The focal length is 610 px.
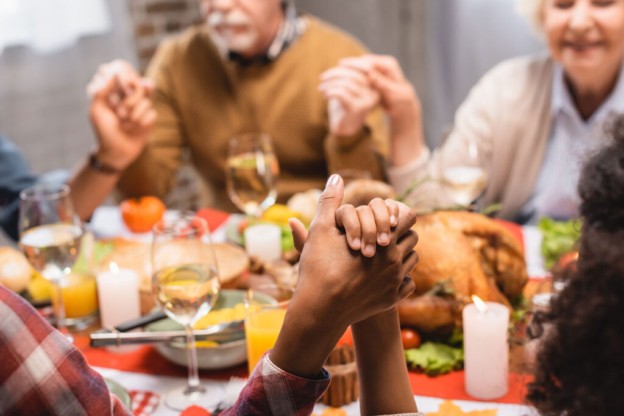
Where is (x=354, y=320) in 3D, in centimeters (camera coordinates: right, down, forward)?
(4, 12, 63)

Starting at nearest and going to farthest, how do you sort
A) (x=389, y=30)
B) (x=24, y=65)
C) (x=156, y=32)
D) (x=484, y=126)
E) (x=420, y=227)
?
(x=420, y=227) → (x=484, y=126) → (x=24, y=65) → (x=156, y=32) → (x=389, y=30)

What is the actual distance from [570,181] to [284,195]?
972 millimetres

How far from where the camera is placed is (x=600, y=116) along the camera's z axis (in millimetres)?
1855

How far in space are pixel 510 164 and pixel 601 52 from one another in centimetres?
43

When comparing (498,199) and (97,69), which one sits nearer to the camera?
(498,199)

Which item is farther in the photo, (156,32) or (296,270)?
(156,32)

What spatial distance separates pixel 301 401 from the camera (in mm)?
617

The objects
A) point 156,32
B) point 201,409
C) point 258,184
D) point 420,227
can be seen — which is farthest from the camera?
point 156,32

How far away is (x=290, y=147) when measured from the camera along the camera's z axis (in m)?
2.27

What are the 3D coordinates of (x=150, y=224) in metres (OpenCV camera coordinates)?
(-0.43, 0.04, 1.61)

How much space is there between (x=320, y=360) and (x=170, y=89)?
1898 mm

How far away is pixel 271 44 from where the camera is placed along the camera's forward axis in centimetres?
227

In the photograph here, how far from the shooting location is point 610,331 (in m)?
0.49

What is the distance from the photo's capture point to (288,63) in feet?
7.47

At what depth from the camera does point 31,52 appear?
103 inches

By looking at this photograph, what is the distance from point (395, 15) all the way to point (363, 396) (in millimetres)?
3172

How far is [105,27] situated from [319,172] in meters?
1.34

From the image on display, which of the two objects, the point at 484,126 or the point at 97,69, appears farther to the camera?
the point at 97,69

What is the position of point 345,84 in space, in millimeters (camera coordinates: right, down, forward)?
(92, -336, 1644)

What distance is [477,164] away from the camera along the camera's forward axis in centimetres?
141

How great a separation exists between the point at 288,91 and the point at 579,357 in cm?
186

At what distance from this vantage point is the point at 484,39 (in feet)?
10.7
